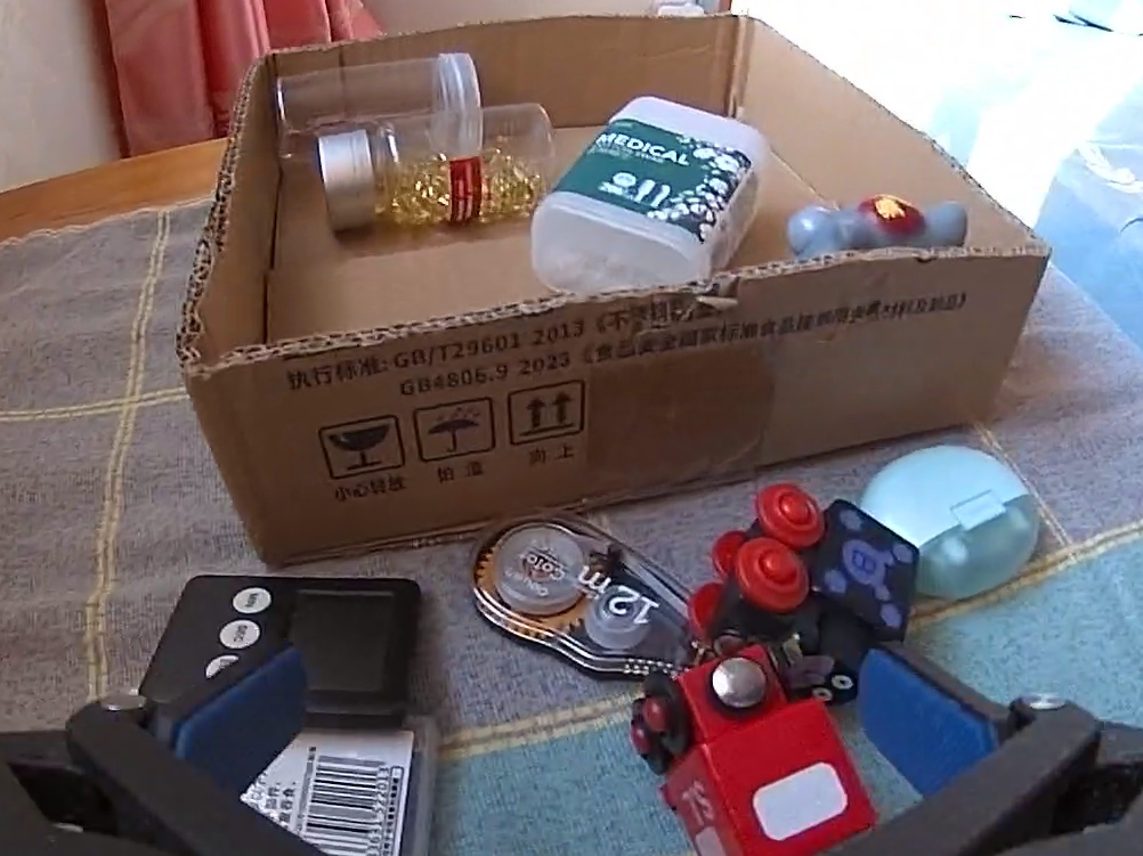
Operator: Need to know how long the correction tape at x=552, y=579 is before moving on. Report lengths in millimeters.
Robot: 64
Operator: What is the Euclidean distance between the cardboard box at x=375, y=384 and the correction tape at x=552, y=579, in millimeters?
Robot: 70
